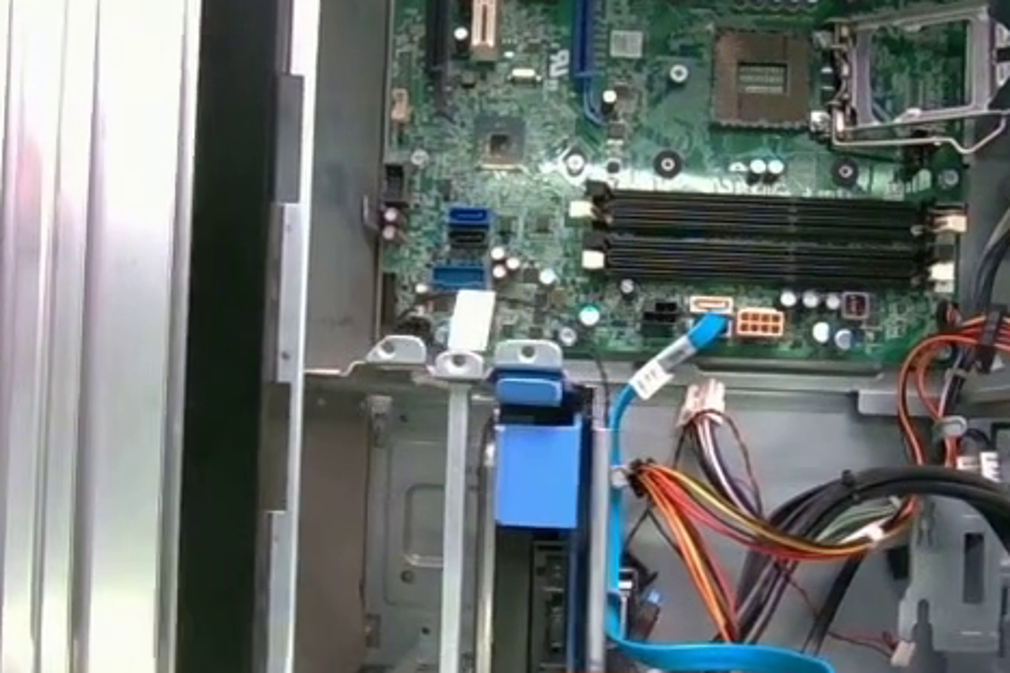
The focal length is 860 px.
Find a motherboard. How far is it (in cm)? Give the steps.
Position in the image: (619, 74)
Endpoints: (389, 114), (925, 131)
Span in the image = sqrt((925 - 389)^2 + (131 - 114)^2) = 536 px
Real span ≈ 22.2 cm
Distance from the camera = focal length * real span / span in the image = 860 * 22.2 / 536 = 35.6 cm
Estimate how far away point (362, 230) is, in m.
0.341
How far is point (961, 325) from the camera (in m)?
0.333
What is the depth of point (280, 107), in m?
0.209
